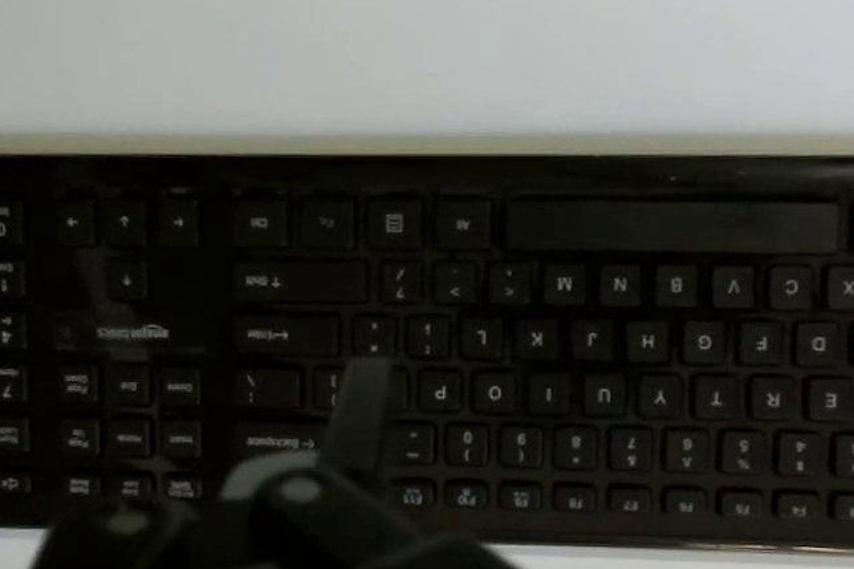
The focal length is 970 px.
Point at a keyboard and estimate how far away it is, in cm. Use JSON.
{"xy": [662, 320], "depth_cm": 33.4}
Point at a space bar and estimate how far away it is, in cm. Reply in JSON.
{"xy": [549, 224], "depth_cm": 33.3}
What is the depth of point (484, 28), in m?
0.343
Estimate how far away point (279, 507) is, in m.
0.112
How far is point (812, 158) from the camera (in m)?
0.328
